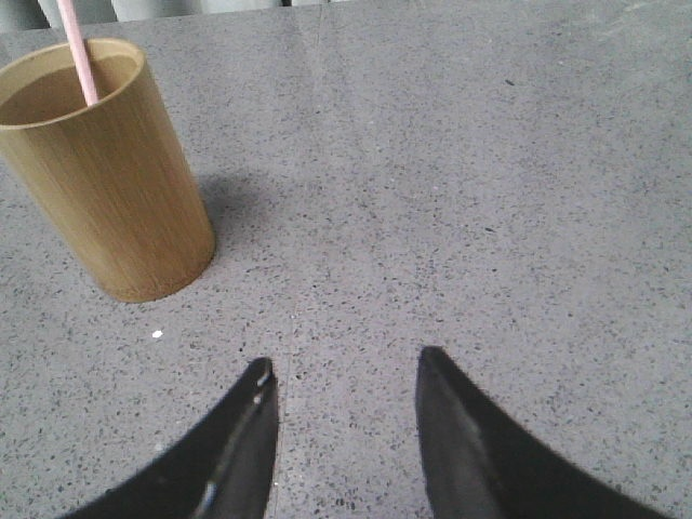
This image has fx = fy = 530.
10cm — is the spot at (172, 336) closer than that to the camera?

no

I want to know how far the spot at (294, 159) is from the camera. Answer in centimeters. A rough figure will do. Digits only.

41

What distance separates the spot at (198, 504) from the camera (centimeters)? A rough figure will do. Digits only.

6

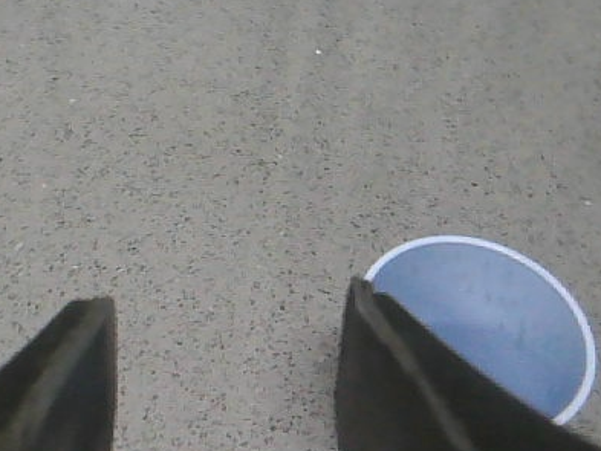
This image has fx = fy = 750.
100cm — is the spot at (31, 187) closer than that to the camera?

yes

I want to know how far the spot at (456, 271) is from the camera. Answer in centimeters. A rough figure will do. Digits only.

30

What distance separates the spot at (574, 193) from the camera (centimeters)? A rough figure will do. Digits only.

46

